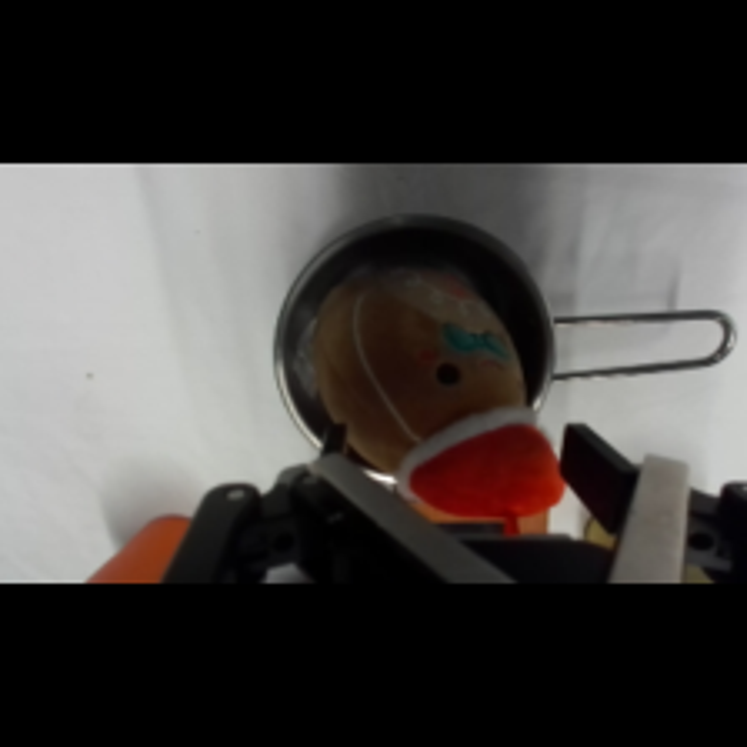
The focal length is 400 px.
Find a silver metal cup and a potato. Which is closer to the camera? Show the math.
Silver metal cup: at (358, 275), depth ≈ 18.6 cm
Potato: at (401, 361), depth ≈ 15.0 cm
Depths: 15.0 < 18.6
Closer to the camera: potato
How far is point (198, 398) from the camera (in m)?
0.25
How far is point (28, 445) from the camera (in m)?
0.26
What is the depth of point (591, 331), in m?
0.23
